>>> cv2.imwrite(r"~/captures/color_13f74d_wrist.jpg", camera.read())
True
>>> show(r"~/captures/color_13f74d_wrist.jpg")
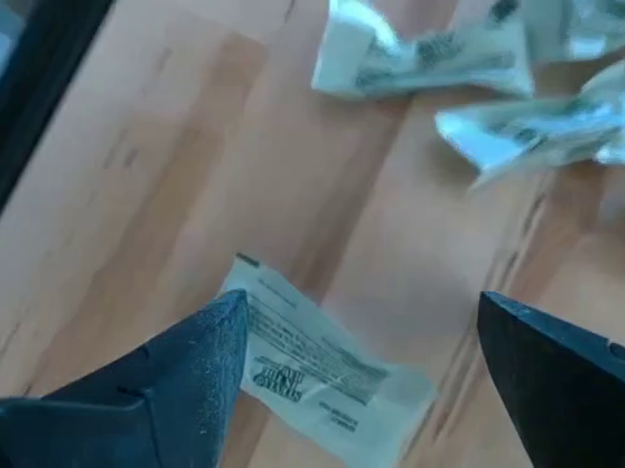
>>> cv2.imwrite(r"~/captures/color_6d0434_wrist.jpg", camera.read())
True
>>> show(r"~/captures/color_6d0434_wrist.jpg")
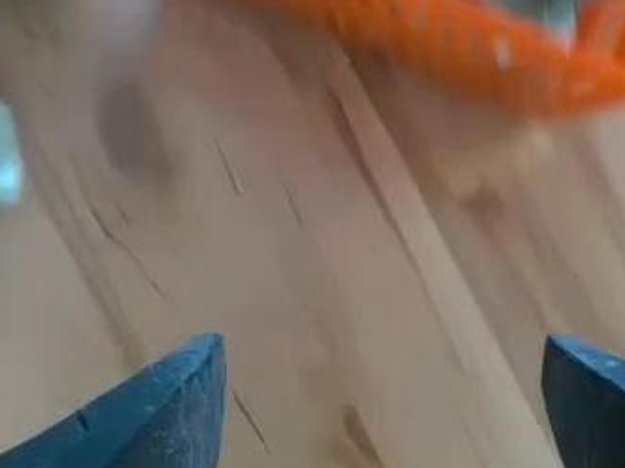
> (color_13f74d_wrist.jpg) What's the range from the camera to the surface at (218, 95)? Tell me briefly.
Maybe 0.127 m.
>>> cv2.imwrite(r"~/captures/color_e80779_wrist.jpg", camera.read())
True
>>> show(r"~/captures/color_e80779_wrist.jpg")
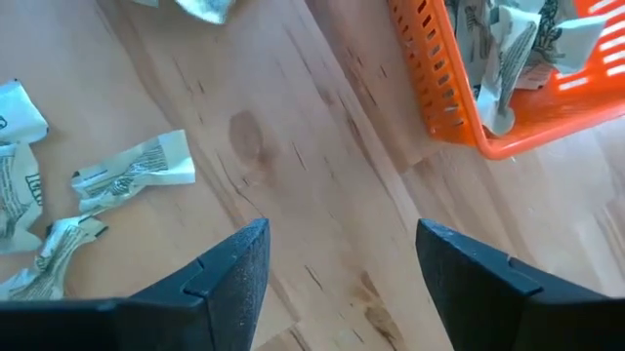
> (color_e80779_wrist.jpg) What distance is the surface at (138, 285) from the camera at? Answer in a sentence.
The depth is 0.162 m.
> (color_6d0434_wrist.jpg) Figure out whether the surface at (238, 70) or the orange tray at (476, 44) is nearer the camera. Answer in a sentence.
That would be the orange tray at (476, 44).
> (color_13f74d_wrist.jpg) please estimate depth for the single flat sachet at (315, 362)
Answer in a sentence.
It's 0.113 m away.
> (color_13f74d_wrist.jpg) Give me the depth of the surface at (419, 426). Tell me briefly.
Roughly 0.110 m from the viewpoint.
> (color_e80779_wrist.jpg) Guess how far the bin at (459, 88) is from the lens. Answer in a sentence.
That's 0.137 m.
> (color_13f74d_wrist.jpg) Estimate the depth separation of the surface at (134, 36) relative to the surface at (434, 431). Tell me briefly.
0.023 m.
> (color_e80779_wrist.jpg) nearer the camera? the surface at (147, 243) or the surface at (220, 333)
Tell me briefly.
The surface at (220, 333).
